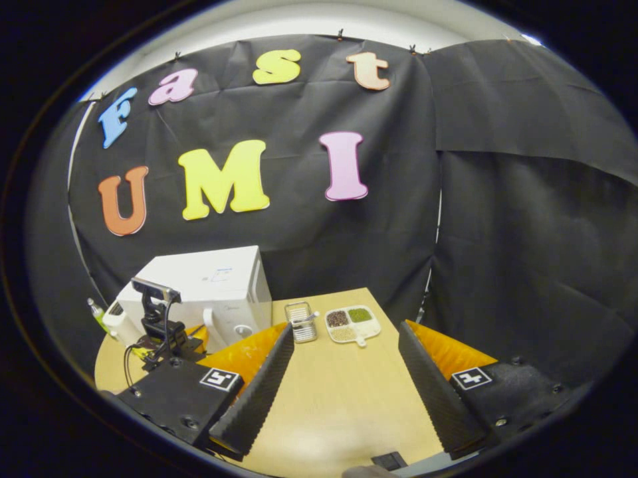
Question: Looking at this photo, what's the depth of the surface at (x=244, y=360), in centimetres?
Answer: 9.0 cm

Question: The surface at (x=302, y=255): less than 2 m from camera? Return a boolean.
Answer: True

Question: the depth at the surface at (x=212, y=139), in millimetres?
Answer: 656 mm

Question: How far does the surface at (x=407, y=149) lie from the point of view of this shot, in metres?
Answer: 0.773 m

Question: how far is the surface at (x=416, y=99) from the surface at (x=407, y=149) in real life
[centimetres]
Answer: 30.9 cm

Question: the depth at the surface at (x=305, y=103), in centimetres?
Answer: 66.7 cm

